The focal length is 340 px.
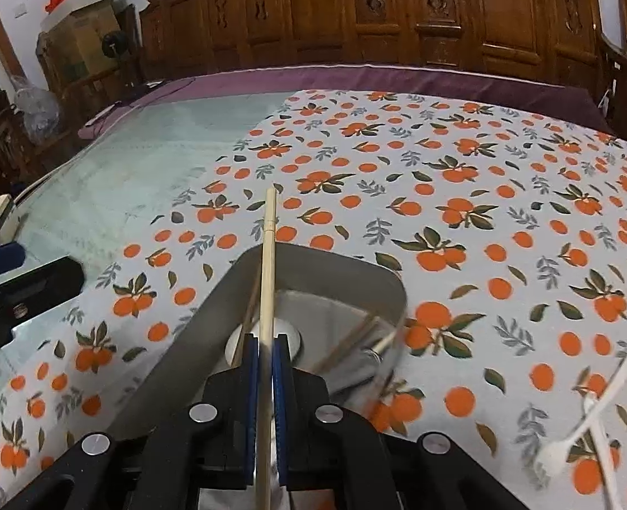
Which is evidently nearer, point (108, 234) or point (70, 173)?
point (108, 234)

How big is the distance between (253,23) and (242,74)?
0.831 ft

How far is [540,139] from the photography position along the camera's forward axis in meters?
0.40

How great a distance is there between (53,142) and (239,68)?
101.0 centimetres

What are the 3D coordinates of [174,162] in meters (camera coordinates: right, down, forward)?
(-0.224, -0.154, 0.516)

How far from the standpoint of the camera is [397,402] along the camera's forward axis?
205 millimetres

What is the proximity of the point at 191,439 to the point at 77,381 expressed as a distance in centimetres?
26.4

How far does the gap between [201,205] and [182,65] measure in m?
1.49

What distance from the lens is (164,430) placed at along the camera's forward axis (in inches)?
2.64

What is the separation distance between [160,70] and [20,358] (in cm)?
177.5

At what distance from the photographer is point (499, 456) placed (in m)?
0.17

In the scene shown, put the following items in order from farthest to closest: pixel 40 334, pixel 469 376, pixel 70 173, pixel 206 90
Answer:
pixel 206 90
pixel 70 173
pixel 40 334
pixel 469 376

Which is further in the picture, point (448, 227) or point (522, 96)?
point (522, 96)

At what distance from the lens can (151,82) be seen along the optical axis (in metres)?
1.57

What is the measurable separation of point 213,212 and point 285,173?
102mm

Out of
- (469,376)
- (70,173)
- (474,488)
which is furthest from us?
(70,173)

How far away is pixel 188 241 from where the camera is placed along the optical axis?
13.92 inches

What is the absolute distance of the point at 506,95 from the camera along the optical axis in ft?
2.57

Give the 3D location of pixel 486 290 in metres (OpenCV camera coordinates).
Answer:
(0.141, 0.028, 0.252)

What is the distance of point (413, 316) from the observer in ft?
0.82

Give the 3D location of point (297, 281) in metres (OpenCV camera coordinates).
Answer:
(-0.012, 0.021, 0.268)

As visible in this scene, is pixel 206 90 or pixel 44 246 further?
pixel 206 90

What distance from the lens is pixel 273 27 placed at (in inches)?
46.45
